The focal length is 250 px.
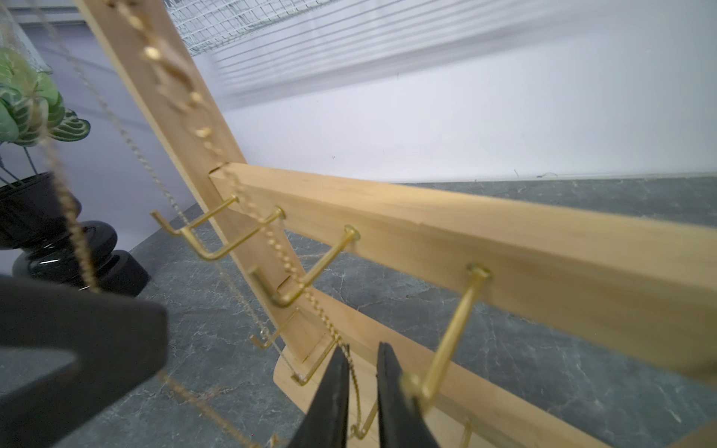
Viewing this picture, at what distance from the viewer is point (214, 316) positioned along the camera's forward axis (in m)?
0.310

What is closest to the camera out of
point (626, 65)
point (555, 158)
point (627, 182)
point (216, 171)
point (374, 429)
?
point (216, 171)

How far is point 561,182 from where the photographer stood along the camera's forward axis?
34.8 centimetres

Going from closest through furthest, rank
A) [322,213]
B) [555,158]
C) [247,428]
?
[322,213], [247,428], [555,158]

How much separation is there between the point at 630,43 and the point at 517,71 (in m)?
0.111

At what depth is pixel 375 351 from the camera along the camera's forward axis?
5.20 inches

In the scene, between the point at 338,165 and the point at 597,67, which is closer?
the point at 597,67

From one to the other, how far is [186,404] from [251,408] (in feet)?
0.227

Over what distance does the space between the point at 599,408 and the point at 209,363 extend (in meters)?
0.329

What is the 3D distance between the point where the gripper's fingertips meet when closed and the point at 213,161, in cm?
10.9

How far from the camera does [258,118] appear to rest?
0.534 metres

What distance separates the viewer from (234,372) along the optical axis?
0.806 ft

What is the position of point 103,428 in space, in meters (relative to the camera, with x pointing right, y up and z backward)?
(-0.239, -0.183, -0.234)

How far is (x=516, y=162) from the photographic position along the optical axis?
1.313 ft

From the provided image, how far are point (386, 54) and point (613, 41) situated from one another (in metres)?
0.277

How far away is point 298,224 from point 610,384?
23.6 cm

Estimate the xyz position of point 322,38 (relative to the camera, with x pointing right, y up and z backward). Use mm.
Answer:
(-62, 272, -409)

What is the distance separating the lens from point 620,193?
0.307 metres

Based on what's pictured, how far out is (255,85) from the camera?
19.54 inches

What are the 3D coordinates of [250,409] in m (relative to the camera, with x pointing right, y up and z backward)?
(-0.095, -0.154, -0.216)

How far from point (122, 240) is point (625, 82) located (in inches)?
34.05

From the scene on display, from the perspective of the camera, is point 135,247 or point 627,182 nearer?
point 627,182

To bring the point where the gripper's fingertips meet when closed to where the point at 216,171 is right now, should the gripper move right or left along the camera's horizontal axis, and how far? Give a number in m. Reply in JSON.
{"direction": "left", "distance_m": 0.070}

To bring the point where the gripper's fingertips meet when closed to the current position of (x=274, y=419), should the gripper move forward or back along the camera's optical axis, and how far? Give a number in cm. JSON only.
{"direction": "forward", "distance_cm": 11.0}

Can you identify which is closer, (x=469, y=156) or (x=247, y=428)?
(x=247, y=428)

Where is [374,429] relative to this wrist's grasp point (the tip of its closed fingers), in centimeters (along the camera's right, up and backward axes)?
(0.9, -8.4, -7.6)

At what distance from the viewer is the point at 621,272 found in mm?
41
